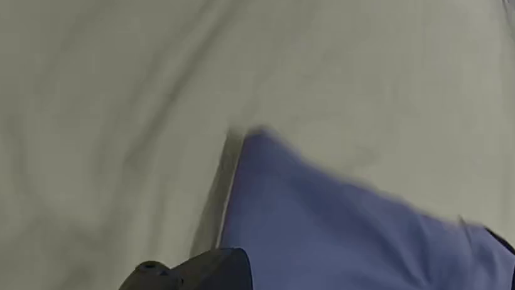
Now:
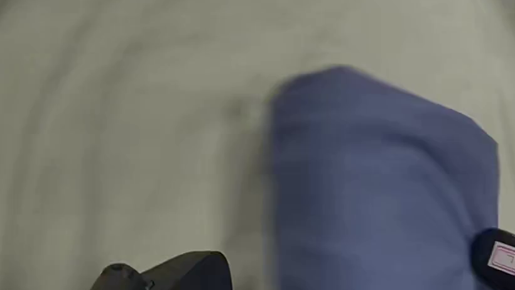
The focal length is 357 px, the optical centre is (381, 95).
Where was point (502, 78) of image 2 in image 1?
[511, 134]
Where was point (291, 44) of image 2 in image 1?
[382, 116]
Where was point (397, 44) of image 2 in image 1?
[445, 109]
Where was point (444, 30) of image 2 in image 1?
[477, 91]
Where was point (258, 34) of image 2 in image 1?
[364, 107]
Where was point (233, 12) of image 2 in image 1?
[350, 87]
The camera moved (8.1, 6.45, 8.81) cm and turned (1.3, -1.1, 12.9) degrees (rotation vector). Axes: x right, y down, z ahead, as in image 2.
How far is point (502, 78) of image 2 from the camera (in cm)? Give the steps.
Same point in image 1: (511, 134)
Lens distortion: too large to triangulate
Estimated depth: about 62.5 cm
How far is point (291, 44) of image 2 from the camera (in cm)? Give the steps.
Same point in image 1: (382, 116)
Lens distortion: small
With the camera's turn undone = (382, 116) rotated by (-1.3, 1.1, -12.9) degrees = (394, 123)
Disparity in x = 394 - 291 = 103 px
Pixels from centre = 394 - 381 = 13 px
Depth = (focal length * move right - pixels from centre * move ahead) / disparity = (357 * 8.1 - 13 * 8.81) / 103 = (2891.7 - 114.53) / 103 = 2777.17 / 103 = 27.0 cm
